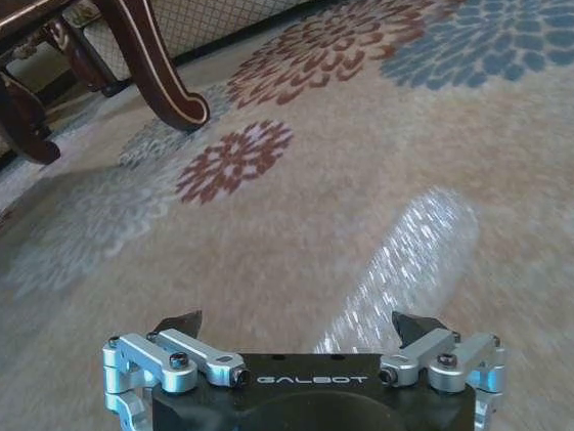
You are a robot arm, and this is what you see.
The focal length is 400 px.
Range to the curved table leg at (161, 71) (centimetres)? About 77.5 centimetres.
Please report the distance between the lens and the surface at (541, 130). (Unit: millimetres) About 397 millimetres.
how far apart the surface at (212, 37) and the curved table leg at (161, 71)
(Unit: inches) About 23.1 inches.
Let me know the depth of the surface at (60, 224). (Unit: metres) About 0.749 metres.
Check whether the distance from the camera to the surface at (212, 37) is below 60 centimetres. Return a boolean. False
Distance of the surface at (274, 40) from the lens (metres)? About 1.084 metres.
